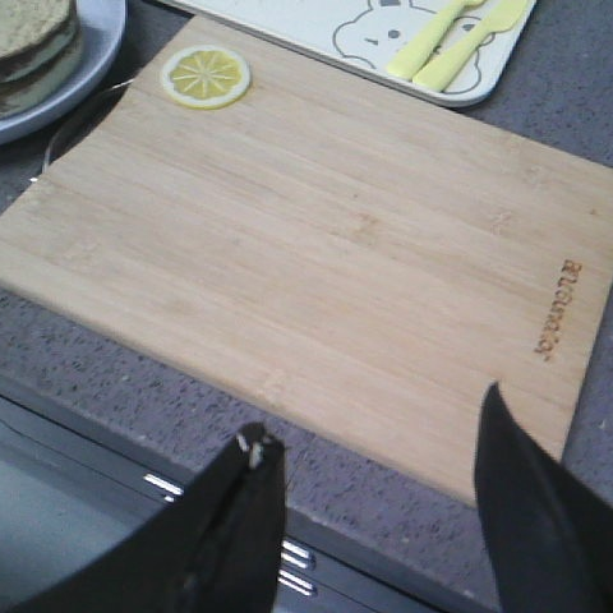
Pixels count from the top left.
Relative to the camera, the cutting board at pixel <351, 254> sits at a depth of 357 millimetres.
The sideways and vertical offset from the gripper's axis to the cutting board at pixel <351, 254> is 12 millimetres to the left and 35 millimetres down.
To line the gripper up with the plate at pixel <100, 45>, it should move 184 millimetres to the left and 76 millimetres up.
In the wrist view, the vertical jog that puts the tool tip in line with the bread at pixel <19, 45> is 76 millimetres up.
